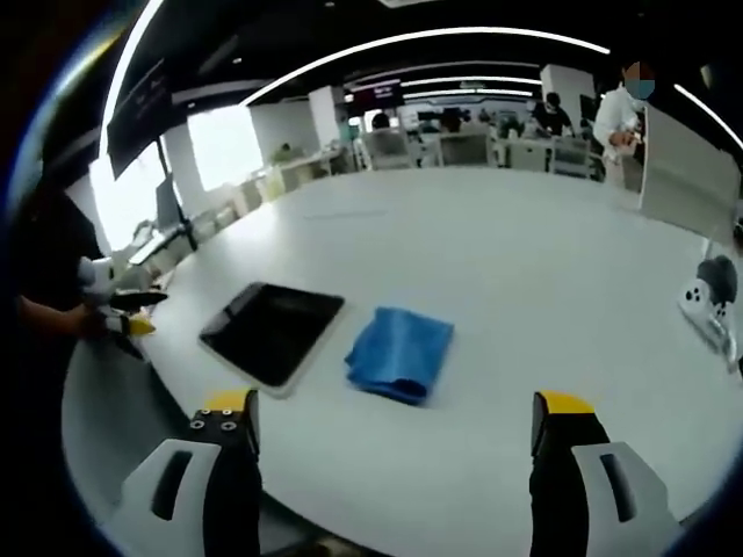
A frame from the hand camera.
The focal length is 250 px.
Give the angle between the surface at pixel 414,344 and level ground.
15 deg
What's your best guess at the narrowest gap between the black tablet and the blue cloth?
6.0 cm
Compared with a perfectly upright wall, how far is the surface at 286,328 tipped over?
89 deg
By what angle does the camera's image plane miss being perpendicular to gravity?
56 deg
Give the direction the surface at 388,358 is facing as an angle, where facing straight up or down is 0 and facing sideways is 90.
28 deg
